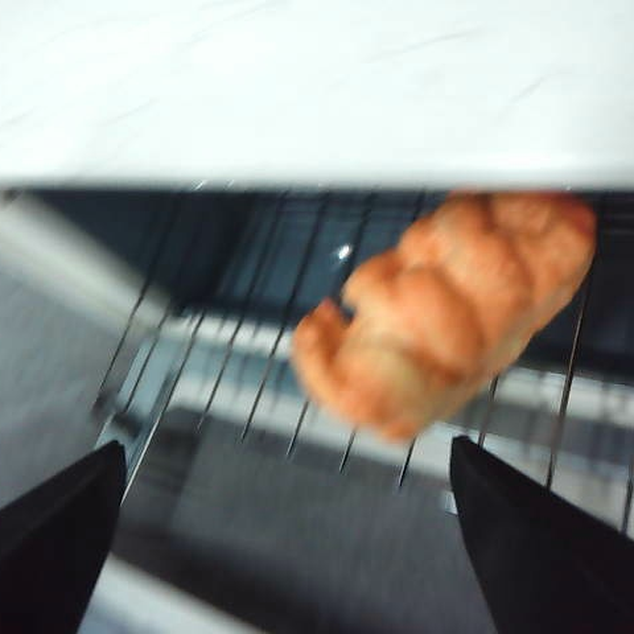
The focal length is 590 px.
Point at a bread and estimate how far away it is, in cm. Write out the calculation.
Location: (448, 311)
Endpoints: (397, 243), (508, 366)
Span in the image = √((508 − 397)² + (366 − 243)²) = 166 px
Physical span ≈ 5.5 cm
Distance = focal length × physical span / span in the image = 590 × 5.5 / 166 = 19.5 cm
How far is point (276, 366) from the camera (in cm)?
34.2
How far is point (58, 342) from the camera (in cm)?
43.8
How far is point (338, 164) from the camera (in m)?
0.116
